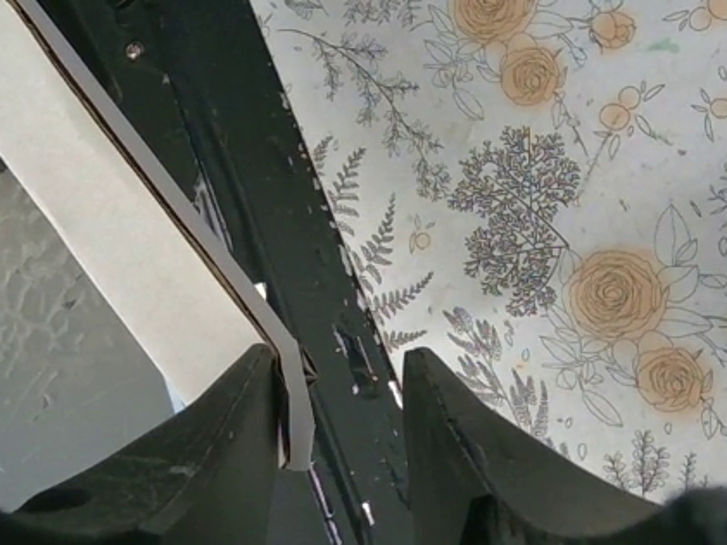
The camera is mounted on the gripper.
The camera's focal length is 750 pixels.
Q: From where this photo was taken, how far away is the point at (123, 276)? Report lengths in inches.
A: 6.1in
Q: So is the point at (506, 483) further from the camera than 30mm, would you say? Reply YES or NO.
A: YES
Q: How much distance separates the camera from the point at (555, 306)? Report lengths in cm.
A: 33.6cm
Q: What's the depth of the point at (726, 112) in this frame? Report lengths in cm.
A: 31.1cm
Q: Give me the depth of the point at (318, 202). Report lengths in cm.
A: 38.5cm
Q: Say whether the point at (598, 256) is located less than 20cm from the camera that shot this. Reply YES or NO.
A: NO
